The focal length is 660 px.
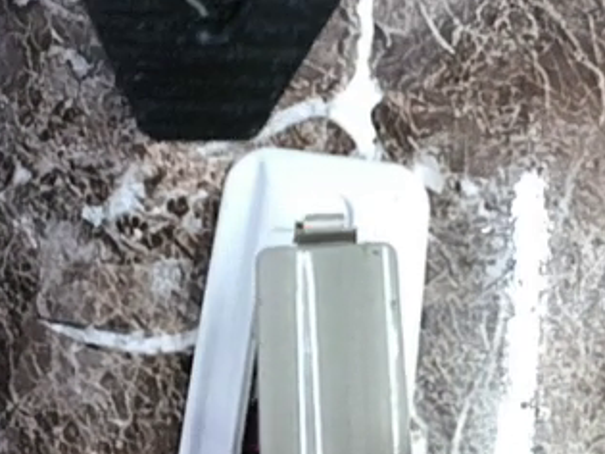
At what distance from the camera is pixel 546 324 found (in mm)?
161

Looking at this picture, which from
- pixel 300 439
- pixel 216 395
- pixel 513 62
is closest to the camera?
pixel 300 439

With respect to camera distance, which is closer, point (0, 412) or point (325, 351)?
point (325, 351)

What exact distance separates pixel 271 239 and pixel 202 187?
34mm

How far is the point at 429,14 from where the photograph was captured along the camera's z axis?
0.19 metres

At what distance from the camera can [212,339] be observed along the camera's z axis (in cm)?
14.3

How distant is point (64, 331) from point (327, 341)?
8.2 cm

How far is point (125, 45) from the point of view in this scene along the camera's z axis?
0.232 feet

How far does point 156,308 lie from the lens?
161 millimetres

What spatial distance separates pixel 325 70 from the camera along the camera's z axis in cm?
18.1

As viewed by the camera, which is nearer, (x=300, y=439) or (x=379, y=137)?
(x=300, y=439)

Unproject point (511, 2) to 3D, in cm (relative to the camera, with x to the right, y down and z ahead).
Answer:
(6.5, -6.9, 19.0)

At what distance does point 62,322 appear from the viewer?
15.9 cm

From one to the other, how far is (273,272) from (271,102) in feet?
0.13

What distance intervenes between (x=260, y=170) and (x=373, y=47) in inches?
2.27

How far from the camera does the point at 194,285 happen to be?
0.16m

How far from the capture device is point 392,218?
15.0 centimetres

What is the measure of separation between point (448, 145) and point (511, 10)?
5.3 cm

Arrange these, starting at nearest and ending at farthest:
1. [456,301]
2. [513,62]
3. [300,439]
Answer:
[300,439], [456,301], [513,62]

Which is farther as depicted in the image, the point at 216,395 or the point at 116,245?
the point at 116,245

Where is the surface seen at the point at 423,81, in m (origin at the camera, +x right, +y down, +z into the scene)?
(0.034, -0.041, 0.181)

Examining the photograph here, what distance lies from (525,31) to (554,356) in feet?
0.32

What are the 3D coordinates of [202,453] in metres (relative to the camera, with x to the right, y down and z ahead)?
(-0.021, 0.048, 0.135)
